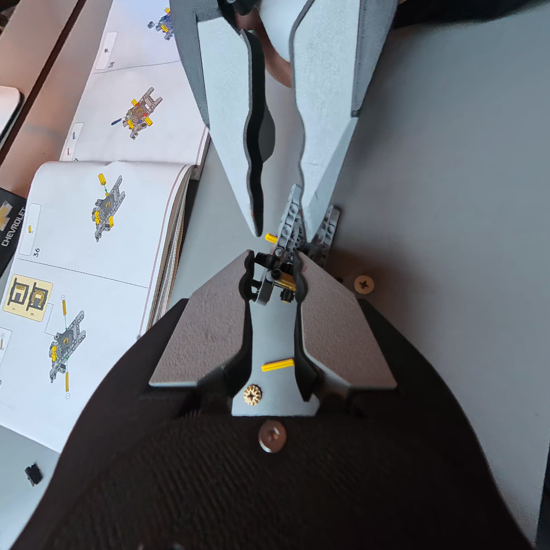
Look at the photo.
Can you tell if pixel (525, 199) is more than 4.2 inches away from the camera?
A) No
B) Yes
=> B
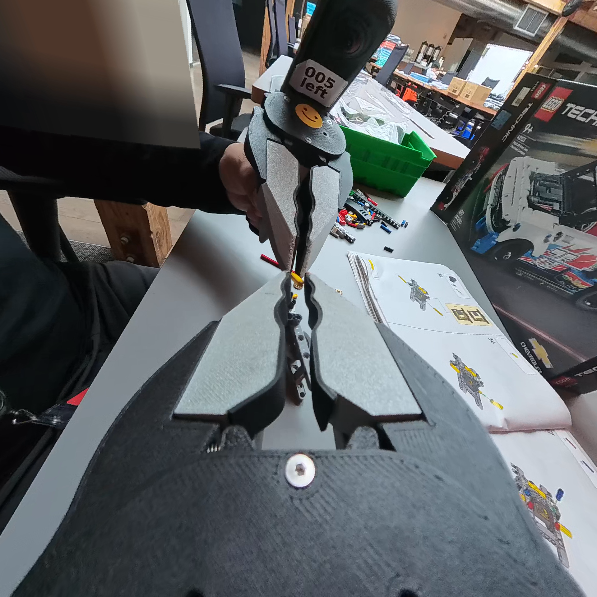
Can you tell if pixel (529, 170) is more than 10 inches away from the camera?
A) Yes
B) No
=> A
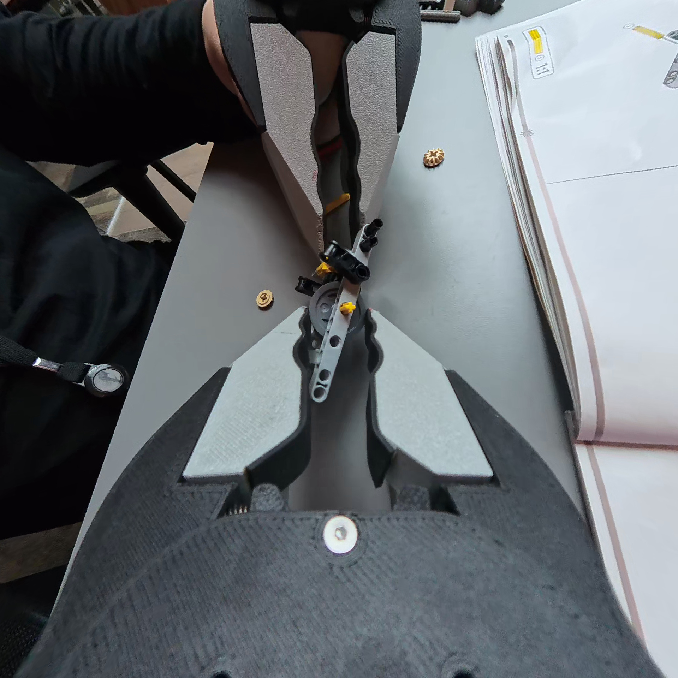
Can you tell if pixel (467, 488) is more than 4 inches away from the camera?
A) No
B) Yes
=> A
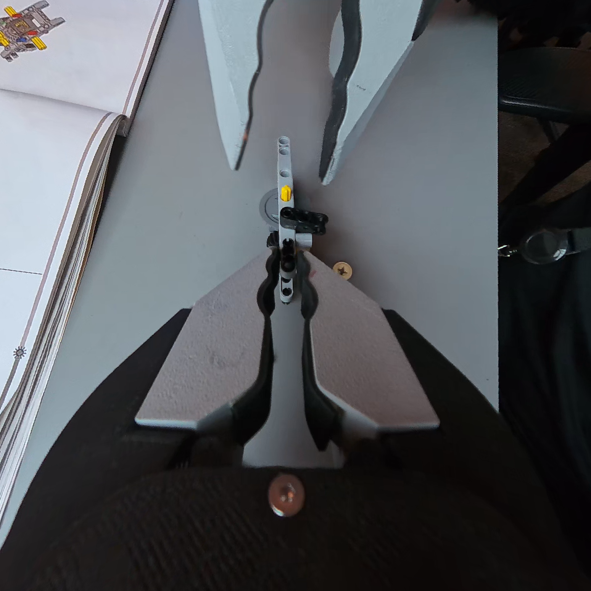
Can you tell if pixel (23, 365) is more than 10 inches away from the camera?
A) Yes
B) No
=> B
